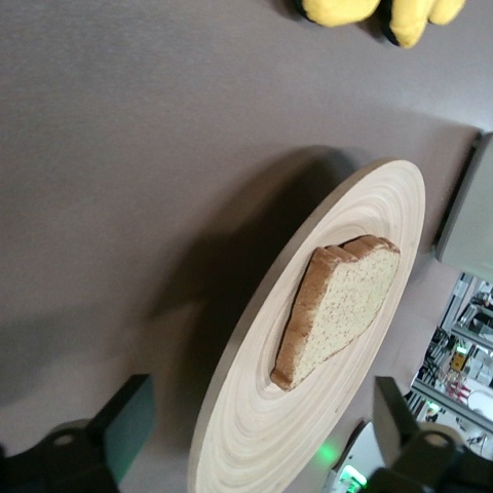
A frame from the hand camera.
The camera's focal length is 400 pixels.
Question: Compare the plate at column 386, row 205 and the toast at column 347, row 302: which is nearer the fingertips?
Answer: the toast

